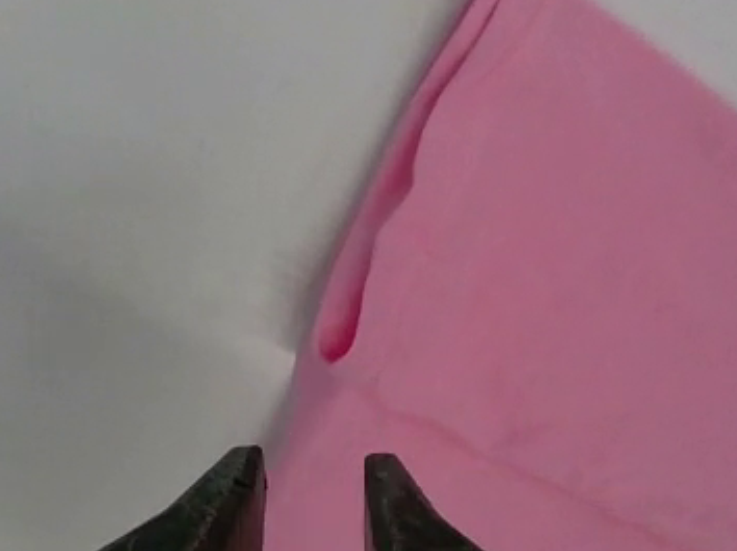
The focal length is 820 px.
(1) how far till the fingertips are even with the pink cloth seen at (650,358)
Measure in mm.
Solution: 104
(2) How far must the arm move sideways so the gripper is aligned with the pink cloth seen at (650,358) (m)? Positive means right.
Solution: 0.112
